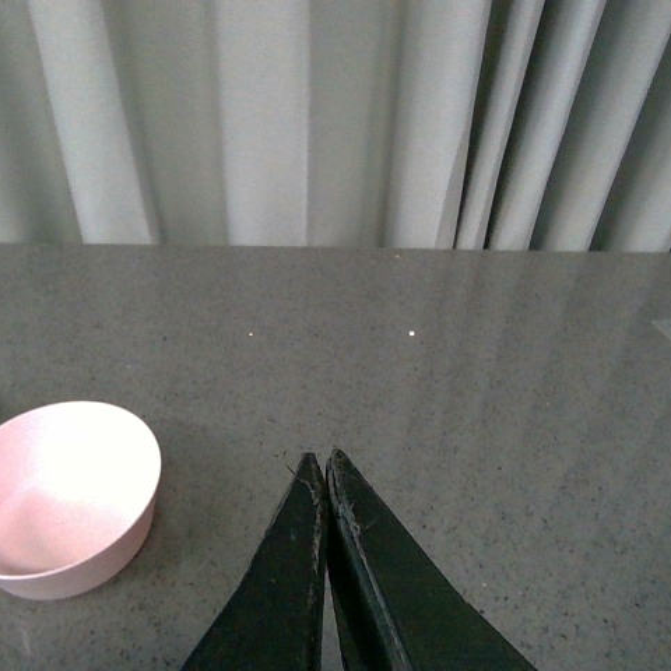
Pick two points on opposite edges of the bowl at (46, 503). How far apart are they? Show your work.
True size ≈ 12.2 cm
Opposite edges: (3, 589), (103, 403)
Apparent size = √((103 − 3)² + (589 − 403)²) = 211 px
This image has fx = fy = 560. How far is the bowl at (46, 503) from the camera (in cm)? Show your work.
Distance from the camera = focal length × true size ÷ apparent size = 560 × 12.2 ÷ 211 = 32.4 cm
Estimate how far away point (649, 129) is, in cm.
55.0
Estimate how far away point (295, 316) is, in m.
0.523
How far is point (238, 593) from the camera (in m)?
0.067
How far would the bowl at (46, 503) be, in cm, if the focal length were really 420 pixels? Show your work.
Distance from the camera = focal length × true size ÷ apparent size = 420 × 12.2 ÷ 211 = 24.3 cm
